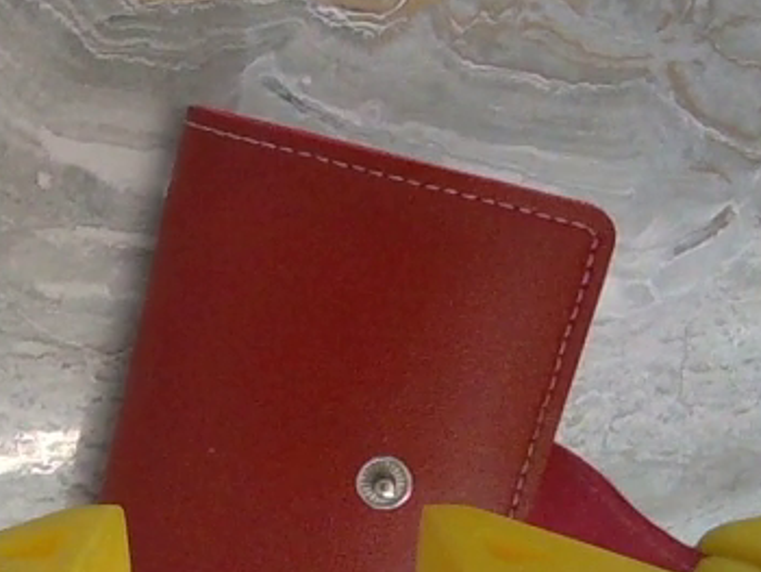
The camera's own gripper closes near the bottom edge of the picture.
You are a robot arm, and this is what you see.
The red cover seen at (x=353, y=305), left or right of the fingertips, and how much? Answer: right: 0.013 metres
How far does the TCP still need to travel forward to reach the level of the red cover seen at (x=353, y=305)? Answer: about 0.053 metres
